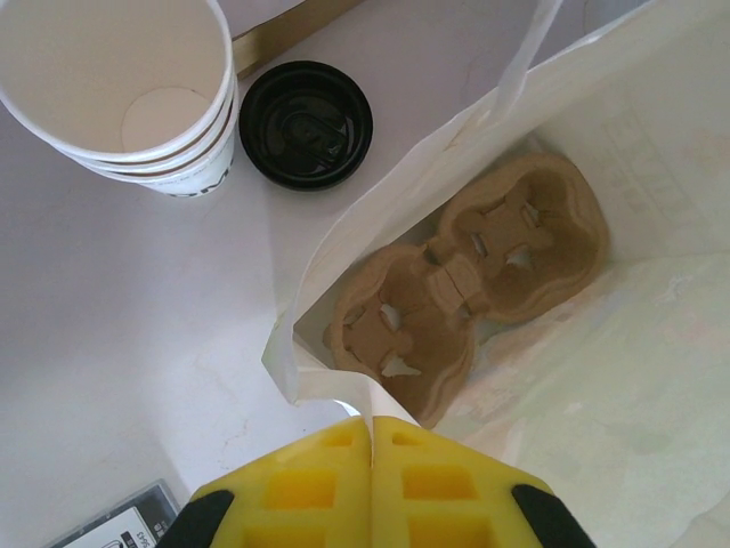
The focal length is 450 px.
**Question:** If the image is covered over from the top downward, is the brown pulp cup carrier hidden before the black lid?
1) no
2) yes
**Answer:** 1) no

**Question:** Would the part of the white paper bag @ x=650, y=103 survive a crop that discards the left half of the image?
1) yes
2) no
**Answer:** 1) yes

**Question:** Which side edge of the image is the brown pulp cup carrier not nearer to than the black lid, right or left?
1) right
2) left
**Answer:** 2) left

**Question:** Which way, right or left in the image, would the black lid be shoved if the brown pulp cup carrier were pushed straight into it?
1) right
2) left
**Answer:** 2) left

